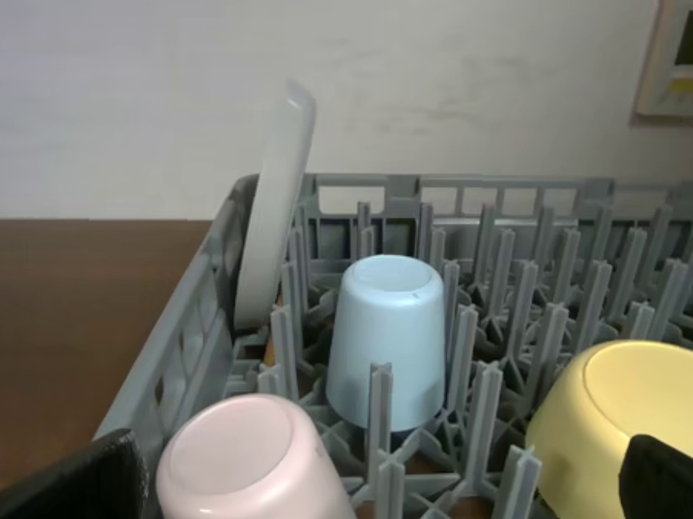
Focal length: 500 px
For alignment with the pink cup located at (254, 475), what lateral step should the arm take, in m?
left 0.043 meters
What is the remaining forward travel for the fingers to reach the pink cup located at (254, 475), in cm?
5.4 centimeters
